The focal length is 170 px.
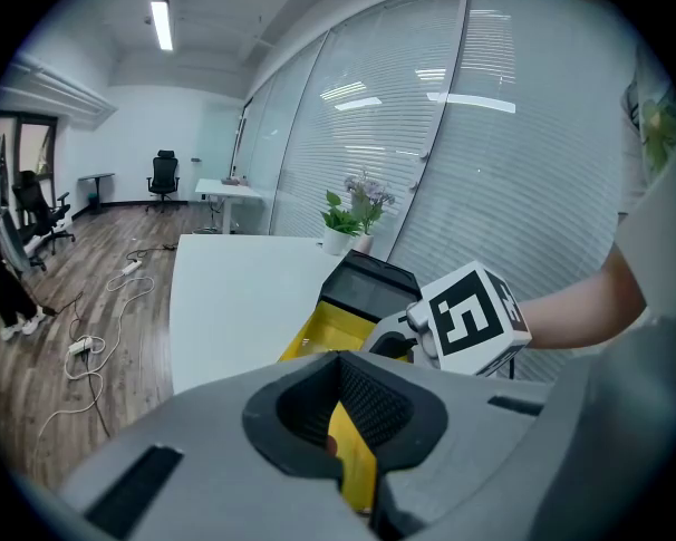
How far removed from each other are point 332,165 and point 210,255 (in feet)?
2.310

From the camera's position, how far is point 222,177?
295.9 cm

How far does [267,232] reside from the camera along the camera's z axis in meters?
1.433

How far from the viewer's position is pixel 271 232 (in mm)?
1365

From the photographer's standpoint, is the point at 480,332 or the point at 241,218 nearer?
the point at 480,332

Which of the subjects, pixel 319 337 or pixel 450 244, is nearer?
pixel 319 337

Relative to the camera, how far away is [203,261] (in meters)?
0.343

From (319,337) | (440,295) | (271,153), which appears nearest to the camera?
(440,295)

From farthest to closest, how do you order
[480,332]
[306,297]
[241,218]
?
1. [241,218]
2. [306,297]
3. [480,332]

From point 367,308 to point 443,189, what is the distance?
44.7cm

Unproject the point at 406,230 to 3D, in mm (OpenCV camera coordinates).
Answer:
(236, -138, 549)

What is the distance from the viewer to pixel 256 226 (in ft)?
5.495

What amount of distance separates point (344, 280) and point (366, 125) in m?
0.711

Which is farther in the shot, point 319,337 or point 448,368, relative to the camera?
point 319,337

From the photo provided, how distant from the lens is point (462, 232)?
1.393 feet

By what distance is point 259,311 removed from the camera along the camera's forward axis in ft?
0.931

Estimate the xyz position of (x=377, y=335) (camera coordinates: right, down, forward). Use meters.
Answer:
(0.052, 0.085, 0.212)

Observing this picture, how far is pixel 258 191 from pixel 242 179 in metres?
0.566

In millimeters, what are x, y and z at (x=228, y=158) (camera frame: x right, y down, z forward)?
(-2328, -2380, 2812)

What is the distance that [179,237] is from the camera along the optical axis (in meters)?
1.756

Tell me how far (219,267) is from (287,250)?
236 millimetres

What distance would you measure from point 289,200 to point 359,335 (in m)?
1.083

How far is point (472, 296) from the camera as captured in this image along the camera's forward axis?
0.107 metres
